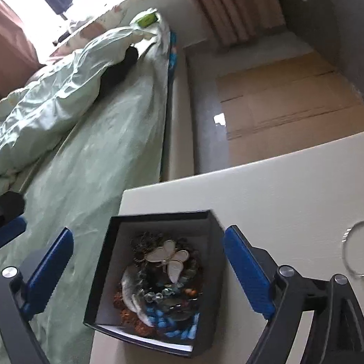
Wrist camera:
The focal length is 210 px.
[request] what is distance of the black jewelry box at pixel (x=213, y=250) to the camera
In centimeters, please.
[reply] 16.7cm.
[request] The spot at pixel (x=94, y=15) — depth? In centimeters, please.
[reply] 135.9cm.
[request] Let me check the distance from the pale butterfly brooch at pixel (x=170, y=258) to the black jewelry box at pixel (x=213, y=250). In centimeters, please.
[reply] 4.7cm.
